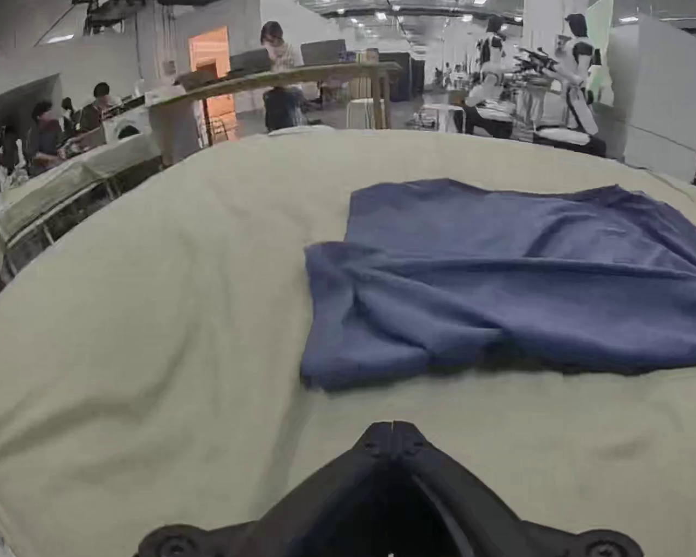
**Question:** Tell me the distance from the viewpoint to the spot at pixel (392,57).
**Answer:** approx. 6072 millimeters

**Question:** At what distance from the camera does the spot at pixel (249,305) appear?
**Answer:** approx. 261 millimeters

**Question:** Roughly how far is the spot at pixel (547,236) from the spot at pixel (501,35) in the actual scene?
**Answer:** approx. 3727 millimeters

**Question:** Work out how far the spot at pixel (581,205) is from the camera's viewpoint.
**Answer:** approx. 380 millimeters

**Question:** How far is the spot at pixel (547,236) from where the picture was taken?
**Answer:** approx. 301 millimeters

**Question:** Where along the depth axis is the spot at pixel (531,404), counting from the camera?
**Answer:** approx. 161 millimeters

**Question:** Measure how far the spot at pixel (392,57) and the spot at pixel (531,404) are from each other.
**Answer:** approx. 7950 millimeters

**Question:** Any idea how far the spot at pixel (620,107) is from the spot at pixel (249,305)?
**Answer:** approx. 3674 millimeters

